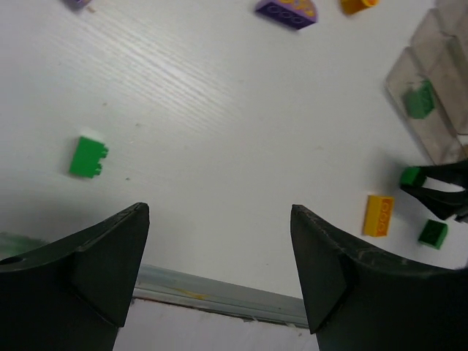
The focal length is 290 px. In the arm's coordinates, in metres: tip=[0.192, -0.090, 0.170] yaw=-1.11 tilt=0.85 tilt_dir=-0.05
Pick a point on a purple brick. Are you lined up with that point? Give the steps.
Purple brick: pixel (296, 14)
Spot straight below the gripper: (146, 171)
Error right in the picture: about 0.157 m
Error up in the picture: about 0.162 m
Picture right, in the arm's axes = (cos(yaw), sin(yaw)) = (cos(-1.11), sin(-1.11)) = (0.445, -0.896)
Picture up, in the arm's axes = (-sin(yaw), cos(yaw)) = (0.896, 0.445)
Move = error right * picture right + error up * picture up = 0.157 * (0.445, -0.896) + 0.162 * (0.896, 0.445) = (0.215, -0.069) m
Target = tip + move = (0.192, -0.090) + (0.215, -0.069) = (0.407, -0.159) m
Distance to move = sqrt(0.215^2 + (-0.069)^2) = 0.226 m
Lined up (within 0.02 m)? 0.226 >= 0.02, so no
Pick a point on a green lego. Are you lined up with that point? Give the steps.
Green lego: pixel (90, 151)
Spot straight below the gripper: (146, 171)
Error right in the picture: about -0.052 m
Error up in the picture: about 0.024 m
Picture right, in the arm's axes = (cos(yaw), sin(yaw)) = (cos(-1.11), sin(-1.11)) = (0.445, -0.896)
Picture up, in the arm's axes = (-sin(yaw), cos(yaw)) = (0.896, 0.445)
Move = error right * picture right + error up * picture up = -0.052 * (0.445, -0.896) + 0.024 * (0.896, 0.445) = (-0.002, 0.057) m
Target = tip + move = (0.192, -0.090) + (-0.002, 0.057) = (0.190, -0.033) m
Distance to move = sqrt((-0.002)^2 + 0.057^2) = 0.057 m
Lined up (within 0.02 m)? 0.057 >= 0.02, so no
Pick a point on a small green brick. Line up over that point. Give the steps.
Small green brick: pixel (412, 177)
Spot straight below the gripper: (146, 171)
Error right in the picture: about 0.422 m
Error up in the picture: about -0.036 m
Picture right, in the arm's axes = (cos(yaw), sin(yaw)) = (cos(-1.11), sin(-1.11)) = (0.445, -0.896)
Picture up, in the arm's axes = (-sin(yaw), cos(yaw)) = (0.896, 0.445)
Move = error right * picture right + error up * picture up = 0.422 * (0.445, -0.896) + (-0.036) * (0.896, 0.445) = (0.156, -0.394) m
Target = tip + move = (0.192, -0.090) + (0.156, -0.394) = (0.348, -0.484) m
Distance to move = sqrt(0.156^2 + (-0.394)^2) = 0.424 m
Lined up before the move (within 0.02 m)? 0.424 >= 0.02, so no
